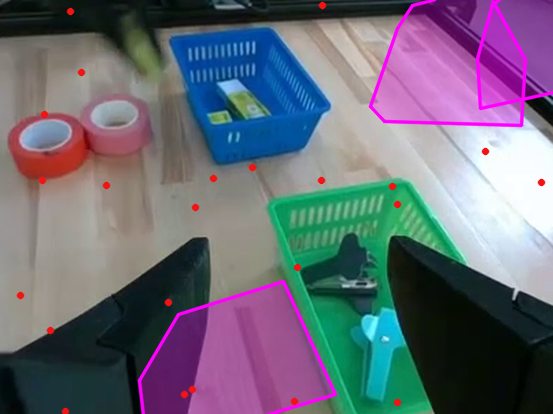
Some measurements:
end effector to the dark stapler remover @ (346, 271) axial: 16 centimeters
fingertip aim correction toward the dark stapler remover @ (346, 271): right by 4 centimeters; down by 10 centimeters
